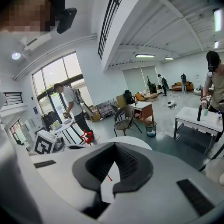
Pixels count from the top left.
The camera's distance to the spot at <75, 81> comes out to 3.56 meters.
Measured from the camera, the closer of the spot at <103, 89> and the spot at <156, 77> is the spot at <103, 89>.
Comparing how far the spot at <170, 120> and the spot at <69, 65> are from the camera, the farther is the spot at <69, 65>.
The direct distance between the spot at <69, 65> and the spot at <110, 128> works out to 4.39 meters.
